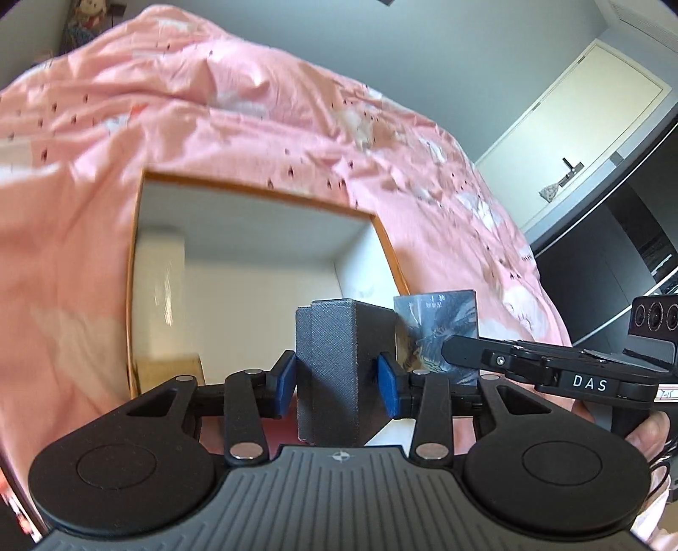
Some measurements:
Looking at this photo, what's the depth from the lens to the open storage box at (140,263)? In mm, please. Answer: Around 287 millimeters
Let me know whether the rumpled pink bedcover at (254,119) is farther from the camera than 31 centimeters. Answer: Yes
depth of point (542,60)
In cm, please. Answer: Around 163.9 centimeters
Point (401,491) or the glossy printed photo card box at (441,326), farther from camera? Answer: The glossy printed photo card box at (441,326)
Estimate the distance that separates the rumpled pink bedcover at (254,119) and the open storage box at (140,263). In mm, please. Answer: Around 421 millimeters
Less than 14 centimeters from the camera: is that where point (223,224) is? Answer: No
